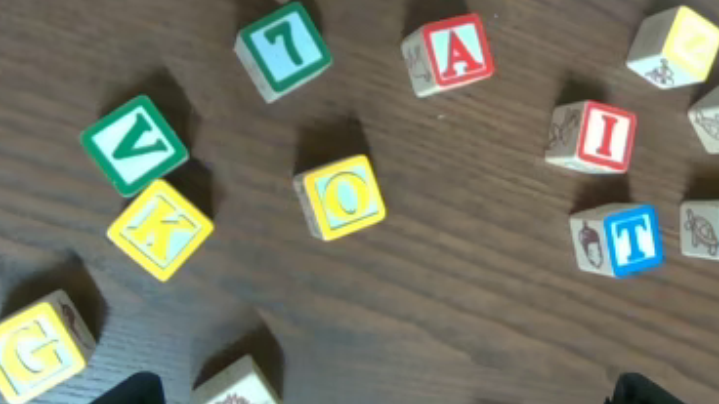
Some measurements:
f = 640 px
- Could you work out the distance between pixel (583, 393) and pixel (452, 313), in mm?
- around 89 mm
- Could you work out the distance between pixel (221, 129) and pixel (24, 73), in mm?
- around 83 mm
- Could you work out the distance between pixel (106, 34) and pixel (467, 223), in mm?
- around 188 mm
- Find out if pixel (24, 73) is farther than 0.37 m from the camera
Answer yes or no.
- no
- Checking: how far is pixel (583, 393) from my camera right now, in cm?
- around 33.5 cm
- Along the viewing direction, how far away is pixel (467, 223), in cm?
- around 31.7 cm
